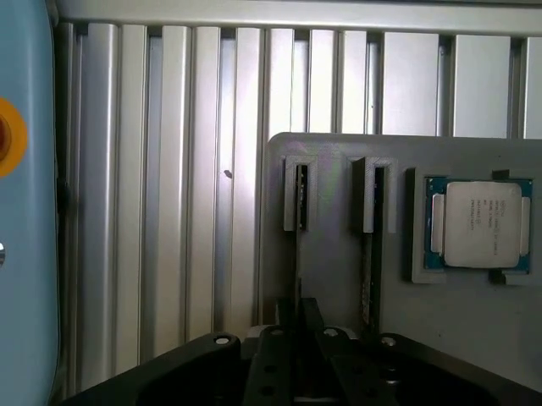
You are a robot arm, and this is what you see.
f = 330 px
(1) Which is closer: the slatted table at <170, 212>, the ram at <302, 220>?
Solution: ram
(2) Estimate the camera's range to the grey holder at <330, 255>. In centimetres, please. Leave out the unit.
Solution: 17.5
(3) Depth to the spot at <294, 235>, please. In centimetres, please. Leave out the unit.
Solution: 17.5
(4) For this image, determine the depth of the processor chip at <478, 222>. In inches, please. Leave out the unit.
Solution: 6.3
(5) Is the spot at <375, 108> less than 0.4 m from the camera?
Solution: Yes
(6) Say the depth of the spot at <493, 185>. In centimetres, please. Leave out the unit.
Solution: 16.1
